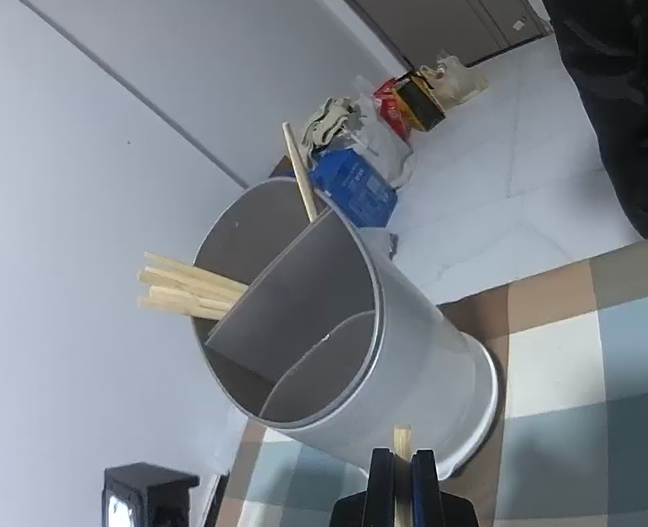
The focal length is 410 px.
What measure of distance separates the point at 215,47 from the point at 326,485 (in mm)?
1703

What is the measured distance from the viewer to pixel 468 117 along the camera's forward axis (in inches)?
63.54

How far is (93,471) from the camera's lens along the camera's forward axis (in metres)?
0.845

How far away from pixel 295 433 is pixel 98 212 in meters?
1.121

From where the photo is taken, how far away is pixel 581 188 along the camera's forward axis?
87.6cm

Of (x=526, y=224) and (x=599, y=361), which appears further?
(x=526, y=224)

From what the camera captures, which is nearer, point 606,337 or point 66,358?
point 606,337

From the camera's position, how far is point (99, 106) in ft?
3.724

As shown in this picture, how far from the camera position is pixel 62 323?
925 mm

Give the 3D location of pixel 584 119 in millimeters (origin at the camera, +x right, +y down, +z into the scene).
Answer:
(761, -494, 1046)

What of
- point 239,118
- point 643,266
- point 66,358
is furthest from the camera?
point 239,118

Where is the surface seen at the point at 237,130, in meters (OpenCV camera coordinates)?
(-0.335, -0.505, 1.483)

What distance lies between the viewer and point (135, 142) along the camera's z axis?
1.196m

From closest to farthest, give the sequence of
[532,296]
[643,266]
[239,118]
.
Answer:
1. [643,266]
2. [532,296]
3. [239,118]

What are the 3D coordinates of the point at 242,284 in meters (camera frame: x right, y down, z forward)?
(-0.049, 0.011, 0.246)

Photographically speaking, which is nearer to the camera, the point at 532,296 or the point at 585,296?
the point at 585,296

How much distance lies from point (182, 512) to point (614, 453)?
21.4cm

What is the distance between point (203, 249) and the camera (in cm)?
24.7

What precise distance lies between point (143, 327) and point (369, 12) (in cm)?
209.1

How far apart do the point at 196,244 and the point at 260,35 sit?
3.598 ft

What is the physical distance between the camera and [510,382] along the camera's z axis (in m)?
0.225

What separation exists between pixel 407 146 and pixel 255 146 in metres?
0.614

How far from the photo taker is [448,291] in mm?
982
